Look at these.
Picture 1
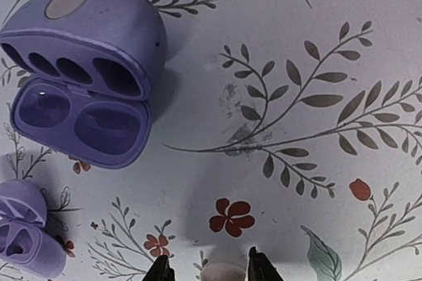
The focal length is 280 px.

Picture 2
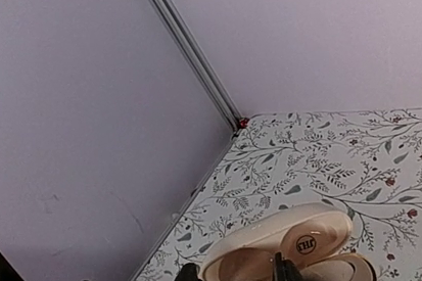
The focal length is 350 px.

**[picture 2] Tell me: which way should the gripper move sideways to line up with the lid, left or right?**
Right

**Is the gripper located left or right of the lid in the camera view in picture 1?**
Right

